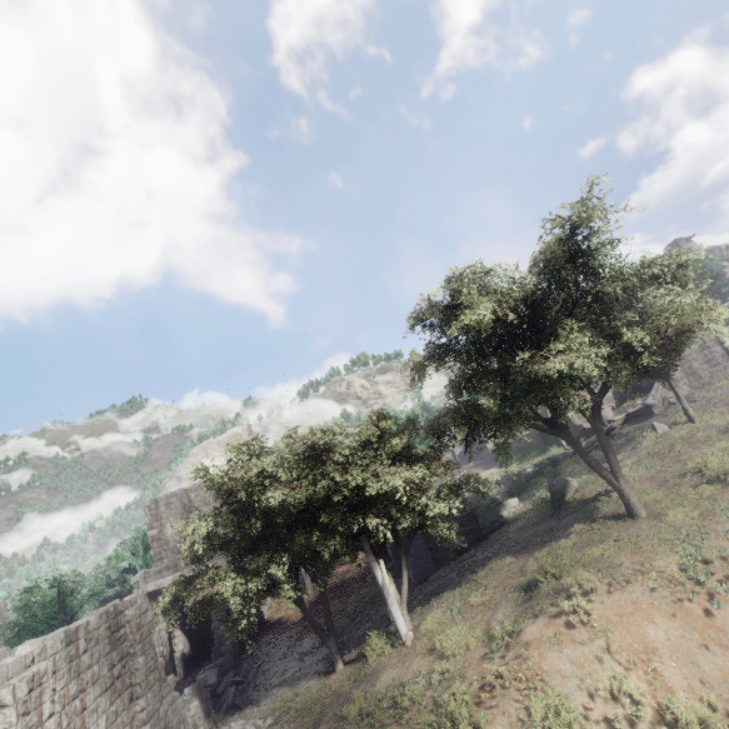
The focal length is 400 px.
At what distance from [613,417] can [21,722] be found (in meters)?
37.0

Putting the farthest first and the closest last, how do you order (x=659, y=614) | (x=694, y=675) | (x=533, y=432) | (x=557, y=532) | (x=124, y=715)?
(x=533, y=432) > (x=557, y=532) > (x=124, y=715) > (x=659, y=614) > (x=694, y=675)

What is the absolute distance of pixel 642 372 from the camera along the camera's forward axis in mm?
15175

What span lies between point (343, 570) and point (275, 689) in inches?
512

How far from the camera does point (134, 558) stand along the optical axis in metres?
36.0

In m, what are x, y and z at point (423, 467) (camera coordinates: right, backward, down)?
(2.20, -14.92, 3.82)

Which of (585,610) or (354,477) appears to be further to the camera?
(354,477)

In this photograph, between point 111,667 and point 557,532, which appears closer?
point 111,667

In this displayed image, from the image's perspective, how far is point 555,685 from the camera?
31.4 ft

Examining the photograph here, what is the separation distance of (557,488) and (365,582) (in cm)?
1484

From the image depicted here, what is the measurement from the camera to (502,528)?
22675 mm

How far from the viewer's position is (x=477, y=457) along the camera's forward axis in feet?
181

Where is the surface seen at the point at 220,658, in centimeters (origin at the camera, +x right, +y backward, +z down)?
(-755, -2168, 1551)

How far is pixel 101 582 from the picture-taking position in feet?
92.1

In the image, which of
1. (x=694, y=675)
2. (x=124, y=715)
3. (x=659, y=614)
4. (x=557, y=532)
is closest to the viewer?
(x=694, y=675)

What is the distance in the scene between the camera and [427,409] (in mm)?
70254

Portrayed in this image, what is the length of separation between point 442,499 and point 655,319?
10.5 metres

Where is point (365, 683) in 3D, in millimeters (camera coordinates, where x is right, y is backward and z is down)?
(64, -13584, 10610)

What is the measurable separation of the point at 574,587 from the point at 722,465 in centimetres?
925

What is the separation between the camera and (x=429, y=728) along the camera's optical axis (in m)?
9.14

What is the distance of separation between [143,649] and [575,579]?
14214mm

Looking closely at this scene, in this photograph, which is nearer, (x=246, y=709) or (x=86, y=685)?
(x=86, y=685)

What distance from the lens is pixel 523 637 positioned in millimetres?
11309
